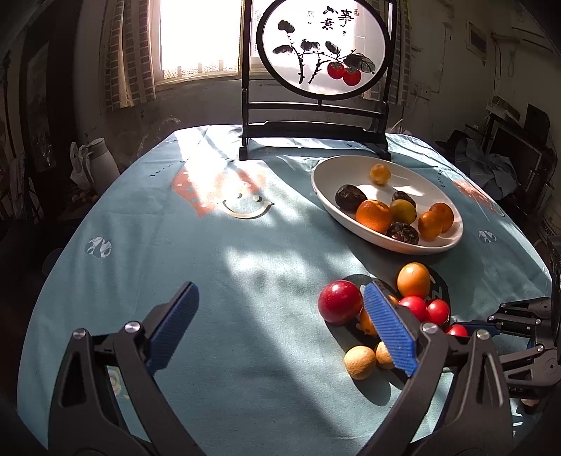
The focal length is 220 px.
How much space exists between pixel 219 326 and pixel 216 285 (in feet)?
0.14

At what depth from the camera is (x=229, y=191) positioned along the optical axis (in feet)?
1.05

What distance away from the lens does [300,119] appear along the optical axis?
1.01m

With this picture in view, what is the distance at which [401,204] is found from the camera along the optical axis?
0.25 metres

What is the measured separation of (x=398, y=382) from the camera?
123 mm

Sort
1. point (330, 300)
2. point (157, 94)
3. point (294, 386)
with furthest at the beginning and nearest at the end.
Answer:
point (157, 94) > point (330, 300) > point (294, 386)

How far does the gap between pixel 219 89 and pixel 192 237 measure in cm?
95.8

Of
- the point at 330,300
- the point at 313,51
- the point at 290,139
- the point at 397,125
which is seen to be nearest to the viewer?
the point at 330,300

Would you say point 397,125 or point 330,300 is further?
point 397,125

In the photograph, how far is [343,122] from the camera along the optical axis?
3.414 feet

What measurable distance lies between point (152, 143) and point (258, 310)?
1006mm

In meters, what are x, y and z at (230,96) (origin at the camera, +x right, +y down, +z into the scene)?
(-0.248, -0.623, 0.921)

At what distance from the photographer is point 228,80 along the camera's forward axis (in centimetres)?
86.9

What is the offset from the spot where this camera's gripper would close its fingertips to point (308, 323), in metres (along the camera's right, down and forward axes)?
(0.025, 0.053, 0.042)

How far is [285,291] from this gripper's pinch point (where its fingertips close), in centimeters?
7.4

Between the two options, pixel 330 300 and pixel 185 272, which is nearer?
pixel 330 300

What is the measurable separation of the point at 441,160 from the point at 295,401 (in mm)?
689

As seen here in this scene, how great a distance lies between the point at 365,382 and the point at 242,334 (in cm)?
11.1

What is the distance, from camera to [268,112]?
967 millimetres

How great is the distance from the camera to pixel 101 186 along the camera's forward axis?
2.181 ft

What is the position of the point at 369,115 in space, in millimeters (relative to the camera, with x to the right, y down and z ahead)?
(223, -268, 459)

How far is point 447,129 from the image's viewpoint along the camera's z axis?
1.03 m

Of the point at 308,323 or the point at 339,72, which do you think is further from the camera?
the point at 339,72

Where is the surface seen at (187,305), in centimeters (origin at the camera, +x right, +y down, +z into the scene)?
(-4.6, 4.1, 9.4)

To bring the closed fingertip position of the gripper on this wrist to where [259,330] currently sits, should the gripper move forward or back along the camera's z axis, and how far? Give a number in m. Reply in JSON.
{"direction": "forward", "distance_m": 0.034}

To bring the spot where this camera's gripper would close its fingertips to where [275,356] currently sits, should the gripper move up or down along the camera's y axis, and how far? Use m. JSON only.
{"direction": "down", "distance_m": 0.072}

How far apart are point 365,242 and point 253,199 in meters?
0.17
